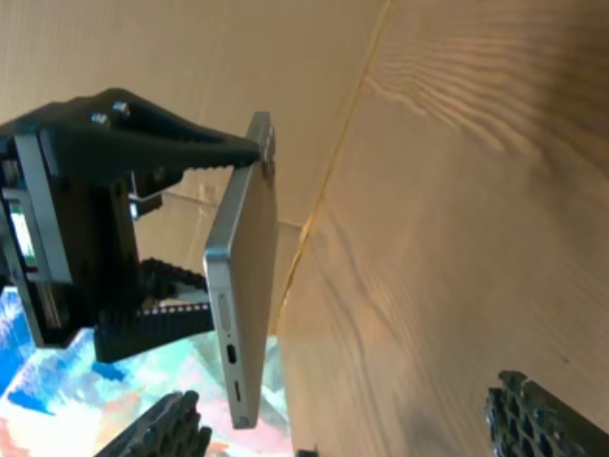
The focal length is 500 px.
Prompt: What's the distance from my viewpoint to the point at (95,103)? Answer in a sentence.
Response: The camera is 21.4 cm from the point at (95,103).

Prompt: Who's closer to the camera, the point at (378,53) or the point at (338,454)? Answer in a sentence.
Response: The closer one is the point at (338,454).

Prompt: Range to the point at (397,324)? Answer in a sentence.
Response: It's about 44.3 cm away.

